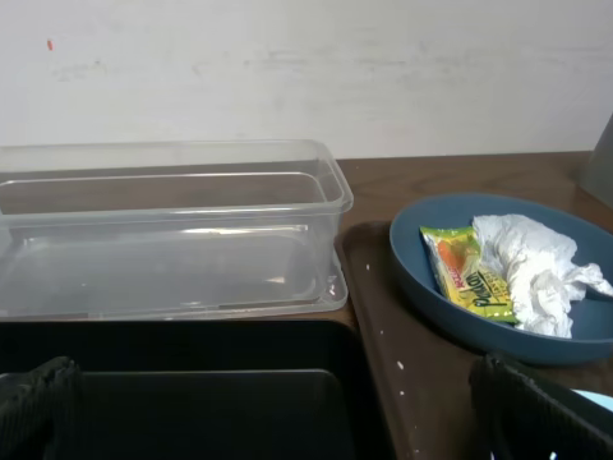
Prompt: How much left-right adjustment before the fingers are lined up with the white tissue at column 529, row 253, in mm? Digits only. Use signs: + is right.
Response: 220

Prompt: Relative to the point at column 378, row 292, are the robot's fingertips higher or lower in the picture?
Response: lower

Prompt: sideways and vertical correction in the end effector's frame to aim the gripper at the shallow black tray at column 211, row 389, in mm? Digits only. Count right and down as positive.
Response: -43, 150

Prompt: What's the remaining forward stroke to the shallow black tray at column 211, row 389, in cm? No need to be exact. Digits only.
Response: 14

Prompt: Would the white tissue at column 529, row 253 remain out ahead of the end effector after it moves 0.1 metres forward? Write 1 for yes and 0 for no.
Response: 1

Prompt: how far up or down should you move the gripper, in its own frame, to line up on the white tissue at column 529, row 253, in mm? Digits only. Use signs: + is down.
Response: 102

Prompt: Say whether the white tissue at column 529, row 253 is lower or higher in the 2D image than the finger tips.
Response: higher

